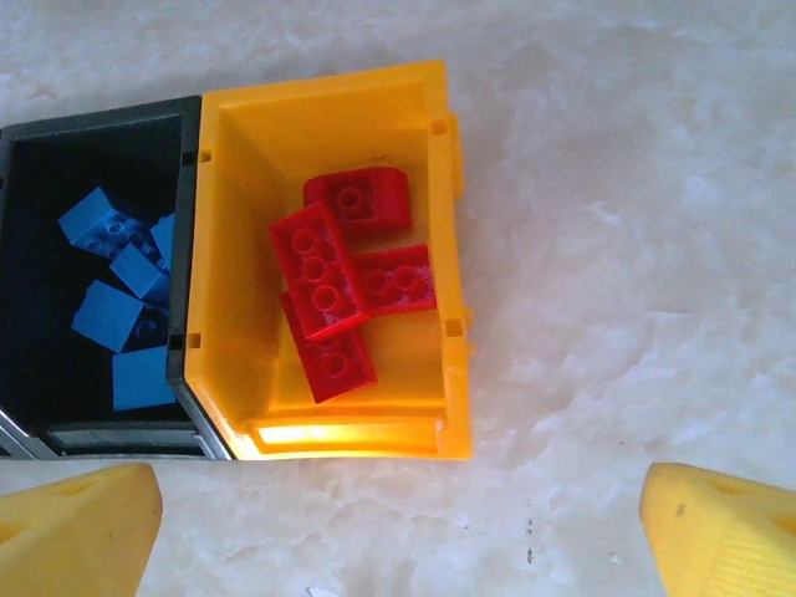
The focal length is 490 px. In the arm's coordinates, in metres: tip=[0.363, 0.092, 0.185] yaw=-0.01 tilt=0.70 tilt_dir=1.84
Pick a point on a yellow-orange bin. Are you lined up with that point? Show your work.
Yellow-orange bin: at (236, 174)
Spot straight below the gripper: (465, 444)
Error right in the image: about -0.108 m
Error up in the image: about 0.131 m
Image right, in the arm's axes = (cos(yaw), sin(yaw)) = (cos(-0.01), sin(-0.01)) = (1.000, -0.010)
Image up, in the arm's axes = (-sin(yaw), cos(yaw)) = (0.010, 1.000)
Move = error right * image right + error up * image up = -0.108 * (1.000, -0.010) + 0.131 * (0.010, 1.000) = (-0.107, 0.132) m
New position = tip + move = (0.363, 0.092) + (-0.107, 0.132) = (0.256, 0.224) m
Distance to move = sqrt((-0.107)^2 + 0.132^2) = 0.170 m
Lined up (within 0.02 m)? 0.170 >= 0.02, so no
